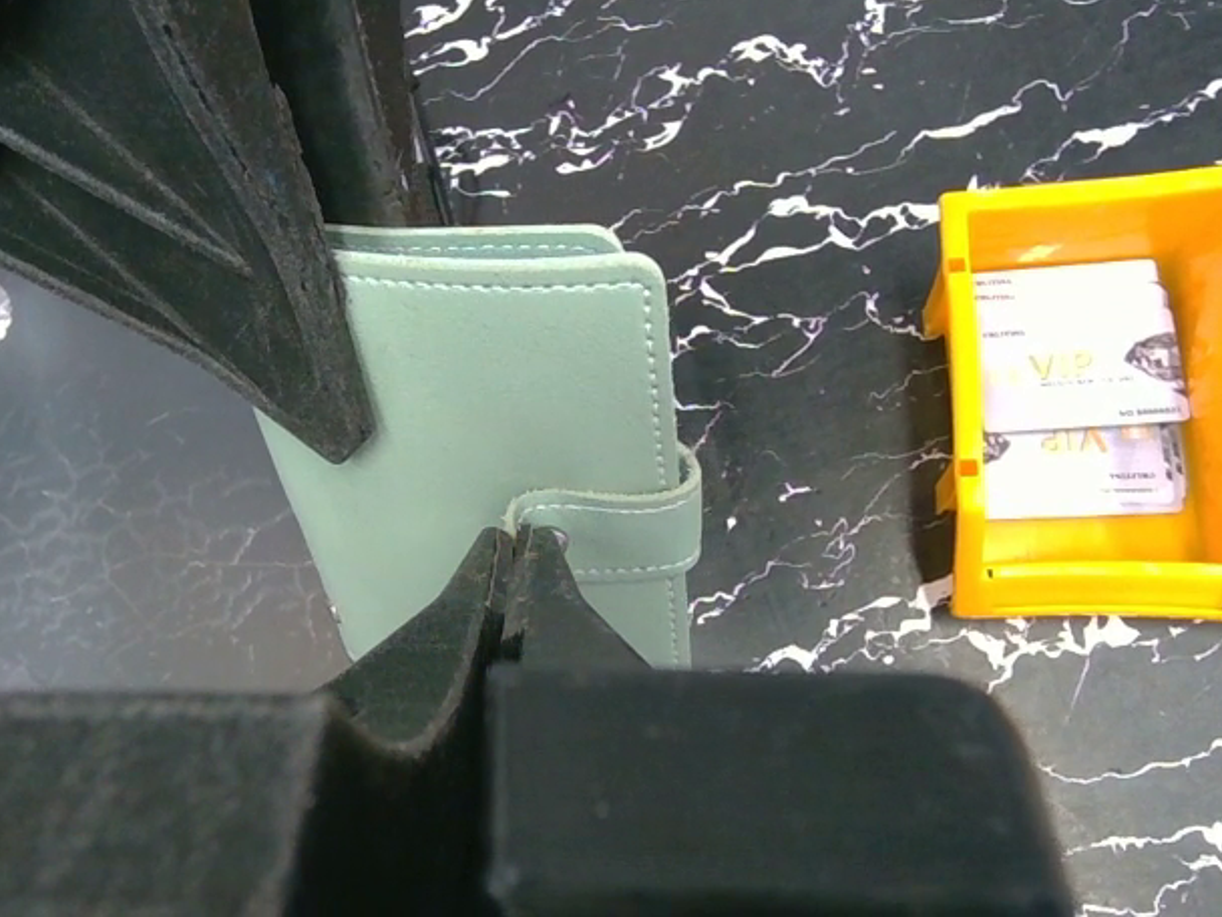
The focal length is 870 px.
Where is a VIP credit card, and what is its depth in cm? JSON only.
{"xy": [1082, 473], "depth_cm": 40.0}
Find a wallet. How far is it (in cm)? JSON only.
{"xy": [507, 322], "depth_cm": 12.8}
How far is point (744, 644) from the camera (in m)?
0.431
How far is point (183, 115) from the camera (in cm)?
11.4
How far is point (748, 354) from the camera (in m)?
0.467
